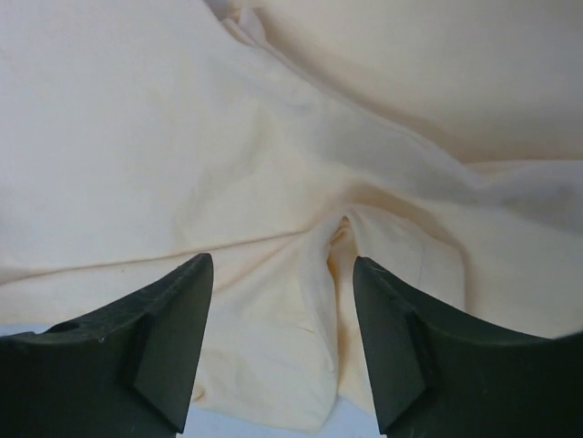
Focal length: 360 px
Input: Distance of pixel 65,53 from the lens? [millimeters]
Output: 248 mm
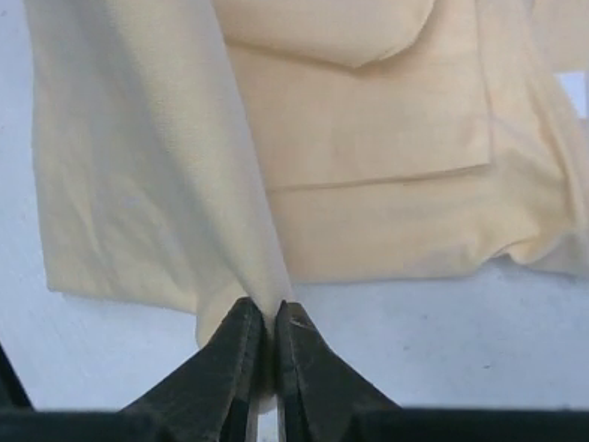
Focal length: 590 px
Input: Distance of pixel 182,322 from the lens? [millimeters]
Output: 302 mm
